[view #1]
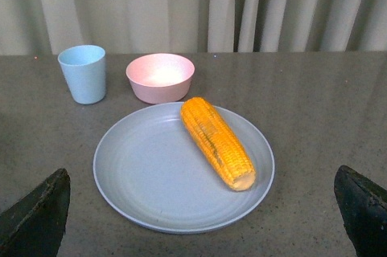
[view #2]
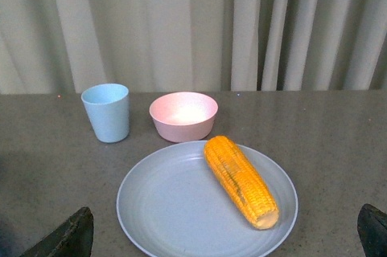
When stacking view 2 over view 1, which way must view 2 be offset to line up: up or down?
up
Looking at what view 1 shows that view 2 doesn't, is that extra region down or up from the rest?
down
